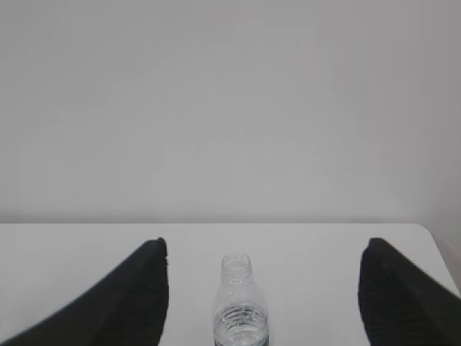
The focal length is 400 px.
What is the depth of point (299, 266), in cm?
62.4
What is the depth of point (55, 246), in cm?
68.8
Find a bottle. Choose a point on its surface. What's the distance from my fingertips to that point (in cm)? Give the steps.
Where the fingertips would meet: at (260, 253), depth ≈ 12.1 cm
Bottle: at (239, 324), depth ≈ 41.6 cm
Ahead = object depth - fingertip depth = 41.6 - 12.1 = 29.5 cm
Right of the fingertips ≈ -2.4 cm
Down from the fingertips ≈ 13.4 cm
Total distance = √(ahead² + right² + down²) = √(29.5² + (-2.4)² + 13.4²) = 32.5 cm
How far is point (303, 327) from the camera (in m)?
0.527
